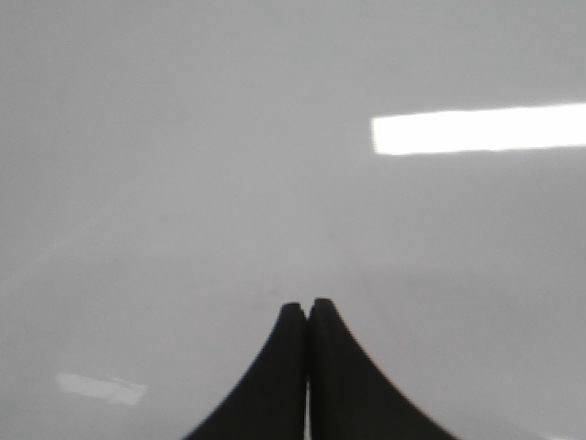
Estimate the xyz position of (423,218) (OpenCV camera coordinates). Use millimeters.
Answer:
(56, -1, 207)

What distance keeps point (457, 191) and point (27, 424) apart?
0.225 metres

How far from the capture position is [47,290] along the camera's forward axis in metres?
0.256

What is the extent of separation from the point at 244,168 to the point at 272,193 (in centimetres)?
2.2

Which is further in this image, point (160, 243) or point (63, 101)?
point (63, 101)

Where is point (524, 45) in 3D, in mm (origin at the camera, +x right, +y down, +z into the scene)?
(105, -79, 218)

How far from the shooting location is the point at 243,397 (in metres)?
0.077

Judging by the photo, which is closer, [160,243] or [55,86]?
[160,243]

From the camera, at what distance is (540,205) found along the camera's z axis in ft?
0.639

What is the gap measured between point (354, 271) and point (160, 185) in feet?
0.377

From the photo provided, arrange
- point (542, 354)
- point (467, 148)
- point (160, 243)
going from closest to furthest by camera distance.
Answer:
1. point (542, 354)
2. point (467, 148)
3. point (160, 243)

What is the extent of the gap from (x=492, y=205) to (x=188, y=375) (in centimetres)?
15.0

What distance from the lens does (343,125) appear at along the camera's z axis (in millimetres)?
234

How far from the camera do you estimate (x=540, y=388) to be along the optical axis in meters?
0.172

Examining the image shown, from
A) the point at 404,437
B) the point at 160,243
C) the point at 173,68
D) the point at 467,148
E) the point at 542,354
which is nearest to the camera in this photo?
the point at 404,437

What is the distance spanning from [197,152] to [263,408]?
0.200 m

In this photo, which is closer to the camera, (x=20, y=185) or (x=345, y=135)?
(x=345, y=135)

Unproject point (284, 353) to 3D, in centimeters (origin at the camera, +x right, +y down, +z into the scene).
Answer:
(-0.2, 2.4, 8.9)

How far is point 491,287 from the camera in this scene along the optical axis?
187mm

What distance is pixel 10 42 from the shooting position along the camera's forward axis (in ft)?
1.101

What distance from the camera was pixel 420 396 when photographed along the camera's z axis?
0.601 feet

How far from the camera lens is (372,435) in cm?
6.5
